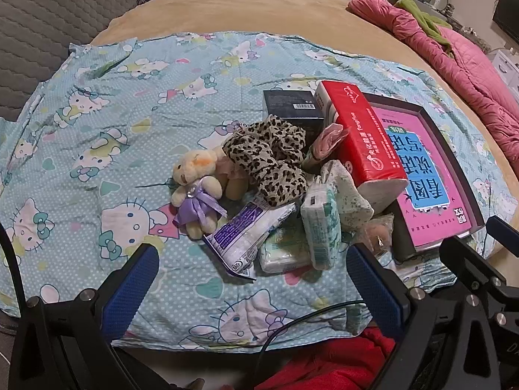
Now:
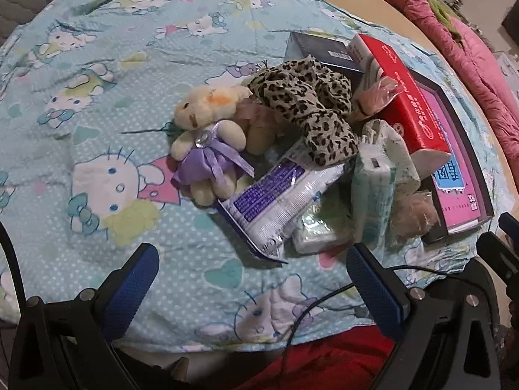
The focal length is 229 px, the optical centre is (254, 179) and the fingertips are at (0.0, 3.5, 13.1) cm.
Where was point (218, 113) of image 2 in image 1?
[201, 172]
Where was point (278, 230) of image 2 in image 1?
[244, 255]
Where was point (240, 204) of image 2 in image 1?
[217, 237]
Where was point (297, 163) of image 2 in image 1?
[257, 205]
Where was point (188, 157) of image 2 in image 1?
[183, 205]
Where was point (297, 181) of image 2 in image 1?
[256, 219]
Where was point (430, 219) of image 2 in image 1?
[385, 240]
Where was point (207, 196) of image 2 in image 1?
[197, 232]
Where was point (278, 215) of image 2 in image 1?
[243, 244]
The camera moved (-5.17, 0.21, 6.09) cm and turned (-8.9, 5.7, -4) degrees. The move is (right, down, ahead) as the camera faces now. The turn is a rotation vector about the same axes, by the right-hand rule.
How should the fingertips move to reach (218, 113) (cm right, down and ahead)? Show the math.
Same point in image 1: (201, 172)
Lens distortion: small
With the camera's turn undone = (201, 172) rotated by (8.9, -5.7, 4) degrees = (177, 130)
Disparity in x = 177 - 218 = -41 px
Pixels from centre = 177 - 254 = -77 px
Depth = (focal length * move right - pixels from centre * move ahead) / disparity = (229 * (-5.17) - (-77) * 6.09) / (-41) = (-1183.93 - (-468.93)) / (-41) = -715 / (-41) = 17.4 cm
Right of the camera ≈ -2.8 cm
Down from the camera ≈ -5.2 cm
From the fingertips = (right, down, depth) - fingertips = (-2.8, -5.2, 17.4) - (0.0, 3.5, 13.1) = (-2.8, -8.7, 4.3) cm
Would the fingertips close on that exact spot? no
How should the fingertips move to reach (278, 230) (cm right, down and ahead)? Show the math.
Same point in image 1: (244, 255)
Lens distortion: small
With the camera's turn undone = (244, 255) rotated by (8.9, -5.7, 4) degrees = (218, 216)
Disparity in x = 218 - 278 = -60 px
Pixels from centre = 218 - 254 = -36 px
Depth = (focal length * move right - pixels from centre * move ahead) / disparity = (229 * (-5.17) - (-36) * 6.09) / (-60) = (-1183.93 - (-219.24)) / (-60) = -964.69 / (-60) = 16.1 cm
Right of the camera = (x - centre x) * depth / focal length = (278 - 254) * 16.1 / 229 = 1.7 cm
Down from the camera = (y - centre y) * depth / focal length = (230 - 179) * 16.1 / 229 = 3.6 cm
From the fingertips = (right, down, depth) - fingertips = (1.7, 3.6, 16.1) - (0.0, 3.5, 13.1) = (1.7, 0.1, 3.0) cm
Would the fingertips close on that exact spot? no
